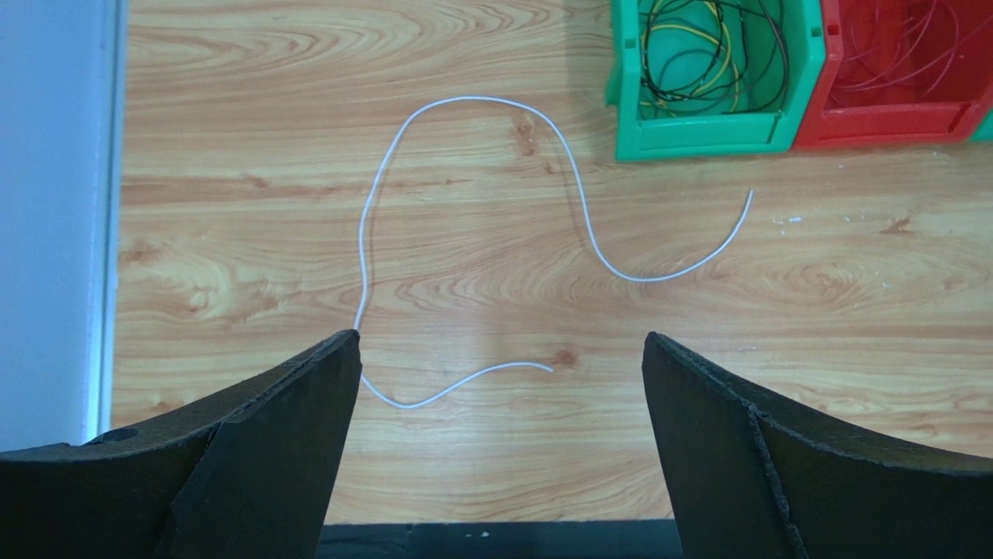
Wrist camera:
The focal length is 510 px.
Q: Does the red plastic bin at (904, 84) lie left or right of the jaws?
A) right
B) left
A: A)
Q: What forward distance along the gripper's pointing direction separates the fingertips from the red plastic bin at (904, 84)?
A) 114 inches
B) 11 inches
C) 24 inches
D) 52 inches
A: B)
